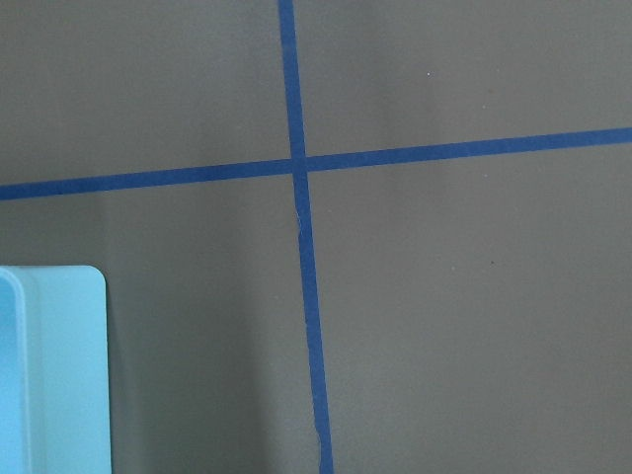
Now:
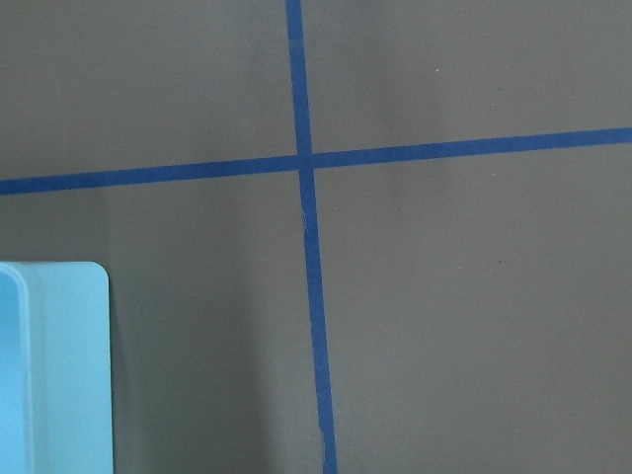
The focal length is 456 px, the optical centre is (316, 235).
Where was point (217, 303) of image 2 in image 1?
[213, 306]
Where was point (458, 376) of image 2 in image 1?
[453, 376]
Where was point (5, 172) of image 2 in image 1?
[3, 177]
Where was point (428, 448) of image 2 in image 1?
[423, 448]
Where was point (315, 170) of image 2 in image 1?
[309, 173]
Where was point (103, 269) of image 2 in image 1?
[100, 272]
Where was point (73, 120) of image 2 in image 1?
[70, 126]
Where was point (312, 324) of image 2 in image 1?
[307, 325]
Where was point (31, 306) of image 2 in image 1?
[27, 310]
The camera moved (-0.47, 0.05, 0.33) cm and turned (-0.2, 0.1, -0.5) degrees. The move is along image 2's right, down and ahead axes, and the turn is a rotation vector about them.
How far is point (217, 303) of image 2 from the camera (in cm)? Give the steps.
Match in image 1: (213, 306)
Lens distortion: small
Corrected for the turn = (213, 306) rotated by (0.2, -0.1, 0.5) degrees = (212, 303)
Shift in x = 212 − 217 = -5 px, too small to triangulate
Depth by eye ≈ 31.5 cm
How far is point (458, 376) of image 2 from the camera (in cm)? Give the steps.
Match in image 1: (453, 376)
Lens distortion: small
Corrected for the turn = (453, 376) rotated by (0.2, -0.1, 0.5) degrees = (451, 375)
Shift in x = 451 − 458 = -7 px, too small to triangulate
Depth by eye ≈ 31.8 cm
